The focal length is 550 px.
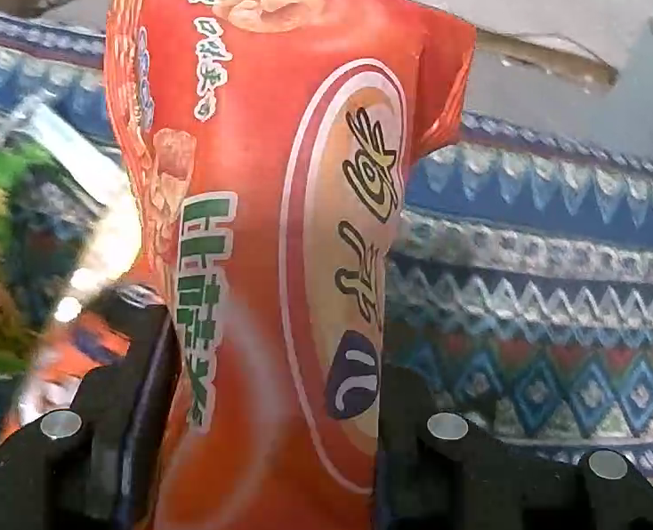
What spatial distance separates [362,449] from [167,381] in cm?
3.3

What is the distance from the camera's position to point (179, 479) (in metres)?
0.08

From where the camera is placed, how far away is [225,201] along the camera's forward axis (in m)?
0.08

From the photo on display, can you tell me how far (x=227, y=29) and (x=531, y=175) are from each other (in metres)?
0.28

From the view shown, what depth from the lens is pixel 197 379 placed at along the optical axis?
0.08 meters

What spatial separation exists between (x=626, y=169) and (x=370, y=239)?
1.070 ft

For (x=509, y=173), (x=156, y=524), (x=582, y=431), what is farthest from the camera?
(x=509, y=173)

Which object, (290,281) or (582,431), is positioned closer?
(290,281)

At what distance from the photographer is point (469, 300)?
0.32 metres

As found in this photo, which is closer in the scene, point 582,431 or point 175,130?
point 175,130

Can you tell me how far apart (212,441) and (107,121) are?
298mm

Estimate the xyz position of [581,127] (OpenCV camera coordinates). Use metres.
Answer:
(0.443, -0.218, 0.850)

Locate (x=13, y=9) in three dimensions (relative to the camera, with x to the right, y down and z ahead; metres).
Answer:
(-0.549, -0.444, 0.780)

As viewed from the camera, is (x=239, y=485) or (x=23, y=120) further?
(x=23, y=120)

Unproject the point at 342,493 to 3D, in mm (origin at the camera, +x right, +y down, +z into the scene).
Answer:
(3, 34, 77)

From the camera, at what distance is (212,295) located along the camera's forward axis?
0.08 m

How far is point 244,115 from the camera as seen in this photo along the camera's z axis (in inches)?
3.25

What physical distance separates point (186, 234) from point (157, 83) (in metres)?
0.03

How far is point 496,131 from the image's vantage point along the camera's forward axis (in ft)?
1.10

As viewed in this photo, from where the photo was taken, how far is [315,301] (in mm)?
80

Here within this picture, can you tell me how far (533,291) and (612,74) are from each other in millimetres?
762

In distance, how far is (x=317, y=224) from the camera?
0.08m

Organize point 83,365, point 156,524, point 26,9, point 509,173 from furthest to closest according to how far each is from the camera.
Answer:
point 26,9 > point 509,173 > point 83,365 > point 156,524
